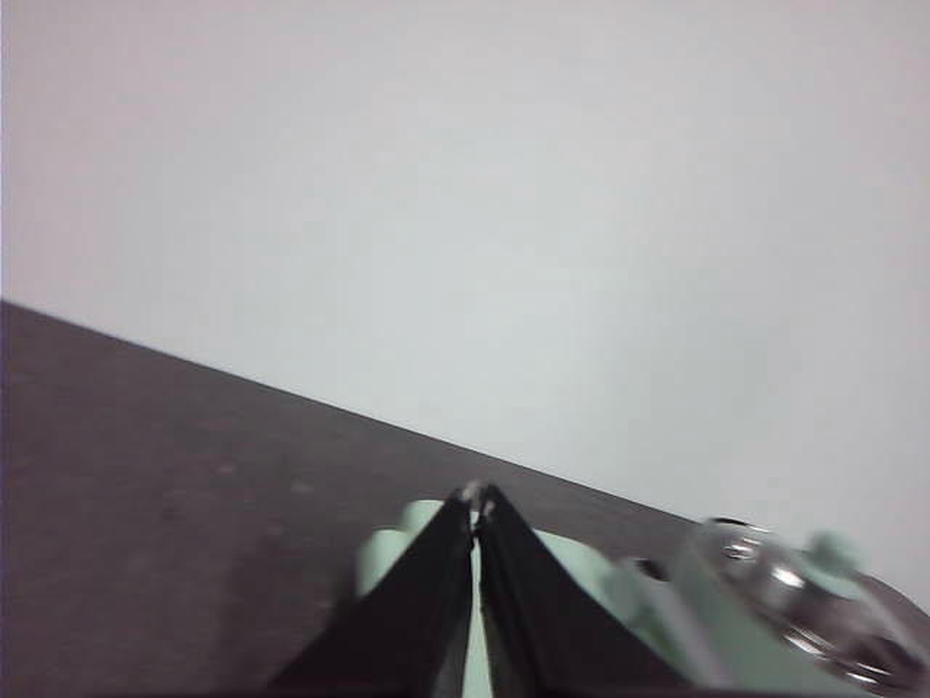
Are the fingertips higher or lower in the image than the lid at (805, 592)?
higher
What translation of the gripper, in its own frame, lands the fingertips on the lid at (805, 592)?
21.1 centimetres to the right, then 22.5 centimetres down, then 24.1 centimetres forward
